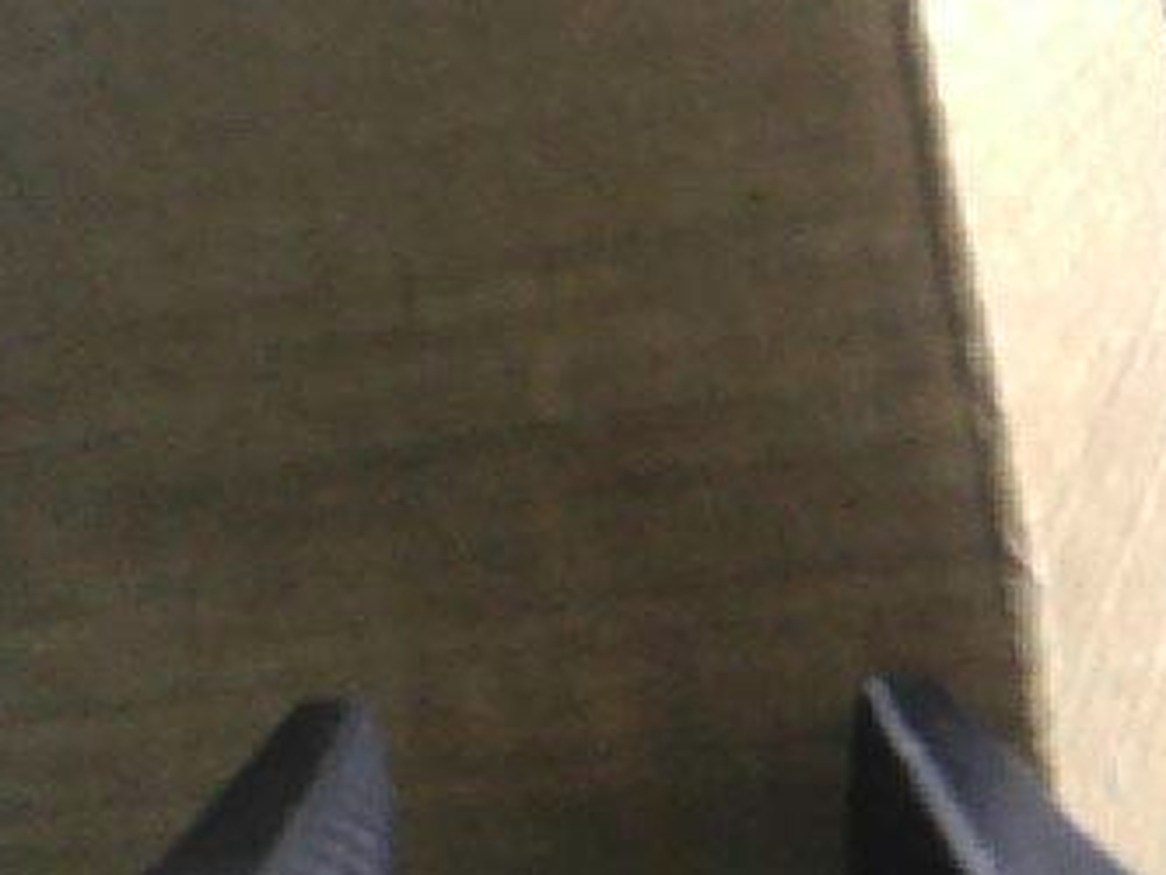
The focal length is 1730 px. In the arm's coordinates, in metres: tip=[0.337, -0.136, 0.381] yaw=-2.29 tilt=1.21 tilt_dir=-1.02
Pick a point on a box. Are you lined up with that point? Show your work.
Box: at (376, 239)
Spot straight below the gripper: (557, 860)
Offset right in the image ~ -0.031 m
Offset up in the image ~ 0.028 m
Image right, in the arm's axes = (cos(yaw), sin(yaw)) = (cos(-2.29), sin(-2.29)) = (-0.659, -0.752)
Image up, in the arm's axes = (-sin(yaw), cos(yaw)) = (0.752, -0.659)
Move = offset right * image right + offset up * image up = -0.031 * (-0.659, -0.752) + 0.028 * (0.752, -0.659) = (0.041, 0.005) m
New position = tip + move = (0.337, -0.136) + (0.041, 0.005) = (0.378, -0.131) m
Distance to move = sqrt(0.041**2 + 0.005**2) = 0.041 m
Lined up (within 0.02 m)? 0.041 >= 0.02, so no
